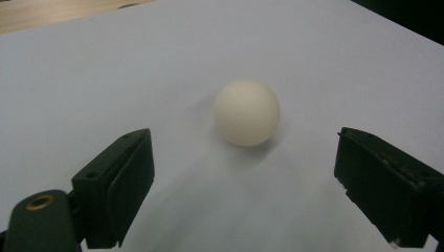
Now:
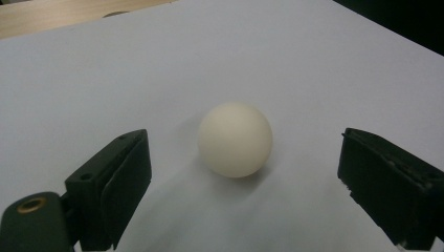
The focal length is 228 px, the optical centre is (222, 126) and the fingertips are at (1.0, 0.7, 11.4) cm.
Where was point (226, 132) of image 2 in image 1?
[240, 104]
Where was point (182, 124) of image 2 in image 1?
[196, 105]
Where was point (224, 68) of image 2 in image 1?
[233, 55]
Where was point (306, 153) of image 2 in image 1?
[310, 130]
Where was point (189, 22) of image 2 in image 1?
[197, 14]
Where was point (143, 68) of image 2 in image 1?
[156, 57]
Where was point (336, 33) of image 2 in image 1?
[338, 23]
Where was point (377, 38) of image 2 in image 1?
[378, 28]
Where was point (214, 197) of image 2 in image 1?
[227, 166]
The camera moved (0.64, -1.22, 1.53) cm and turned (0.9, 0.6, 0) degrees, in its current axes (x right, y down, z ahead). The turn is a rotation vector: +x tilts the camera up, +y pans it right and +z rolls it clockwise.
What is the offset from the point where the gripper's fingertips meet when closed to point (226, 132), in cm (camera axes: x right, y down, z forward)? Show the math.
Same point in image 1: (240, 104)
Lens distortion: small
Corrected for the turn = (240, 104) rotated by (-0.9, -0.6, 0) degrees = (238, 108)
Parallax in y = 108 − 132 = -24 px
Pixels from centre = 108 − 126 = -18 px
Depth = (focal length × move down − pixels from centre × move ahead) ÷ parallax = (228 × (-1.22) − (-18) × 1.53) ÷ (-24) = (-278.16 − (-27.54)) ÷ (-24) = -250.62 ÷ (-24) = 10.4 cm
Right of the camera = (x − centre x) × depth ÷ focal length = (226 − 222) × 10.4 ÷ 228 = 0.2 cm
Down from the camera = (y − centre y) × depth ÷ focal length = (132 − 126) × 10.4 ÷ 228 = 0.3 cm
From the fingertips = (right, down, depth) − fingertips = (0.2, 0.3, 10.4) − (1.0, 0.7, 11.4) = (-0.8, -0.4, -1.0) cm
Would closing now pinch that exact spot? yes
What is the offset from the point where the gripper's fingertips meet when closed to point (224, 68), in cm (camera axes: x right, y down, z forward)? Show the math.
Same point in image 1: (233, 55)
Lens distortion: small
Corrected for the turn = (233, 55) rotated by (-0.9, -0.6, 0) degrees = (231, 59)
Parallax in y = 59 − 68 = -9 px, too small to triangulate
Estimated depth ≈ 19.0 cm
Right of the camera = (x − centre x) × depth ÷ focal length = (224 − 222) × 19.0 ÷ 228 = 0.2 cm
Down from the camera = (y − centre y) × depth ÷ focal length = (68 − 126) × 19.0 ÷ 228 = -4.8 cm
From the fingertips = (right, down, depth) − fingertips = (0.2, -4.8, 19.0) − (1.0, 0.7, 11.4) = (-0.8, -5.5, 7.6) cm
Would closing now pinch that exact spot? no
